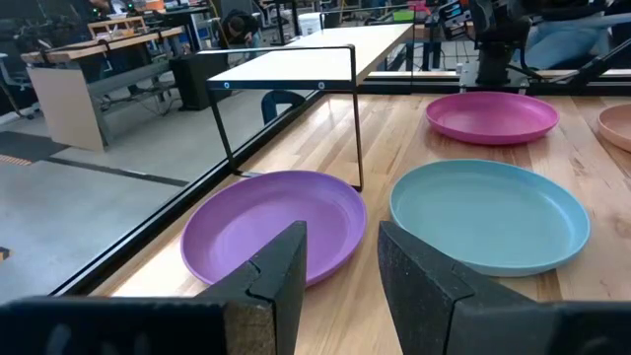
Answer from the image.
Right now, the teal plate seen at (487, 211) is 29.7cm from the gripper tips.
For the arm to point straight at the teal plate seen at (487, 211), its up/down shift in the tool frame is 9.6cm down.
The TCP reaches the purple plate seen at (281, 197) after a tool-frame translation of 5.8cm to the left, 10.5cm down and 28.1cm forward.
